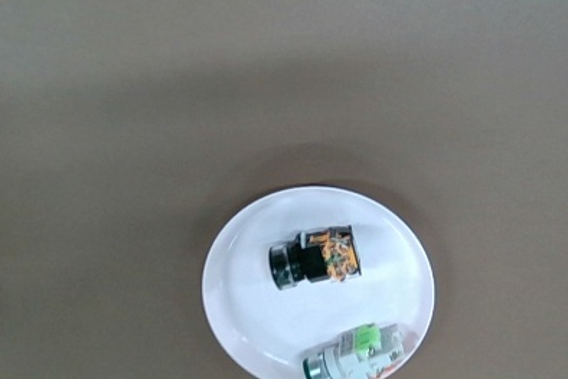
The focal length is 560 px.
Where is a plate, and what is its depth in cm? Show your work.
Pixel: (268, 326)
Edges: (202, 290), (433, 290)
Size in the image = 433 - 202 = 231 px
Real size ≈ 18.4 cm
Distance from the camera = focal length * real size / size in the image = 560 * 18.4 / 231 = 44.6 cm
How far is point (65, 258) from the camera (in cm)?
45.6
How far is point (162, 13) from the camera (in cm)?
39.4
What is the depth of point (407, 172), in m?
0.429
